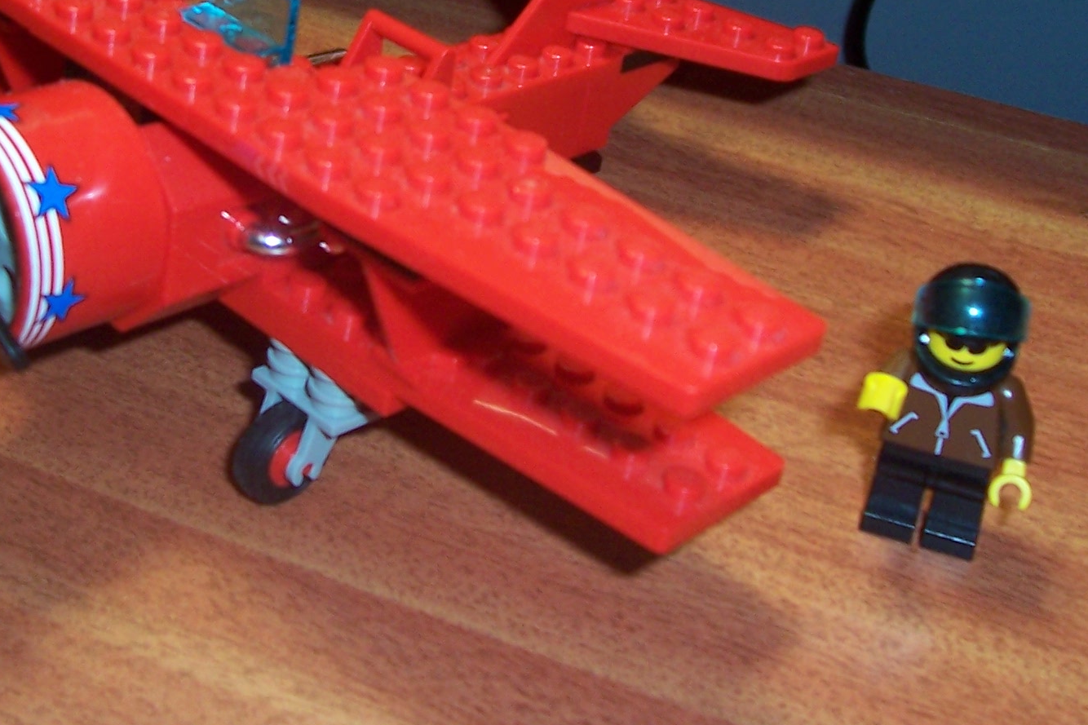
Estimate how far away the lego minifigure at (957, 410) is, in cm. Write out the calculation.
Edge pixels: (953, 264), (961, 558)
Physical size ≈ 3.7 cm
Size in the image = √((961 − 953)² + (558 − 264)²) = 294 px
Focal length ≈ 1840 px
Depth = focal length × physical size / size in the image = 1840 × 3.7 / 294 = 23.2 cm
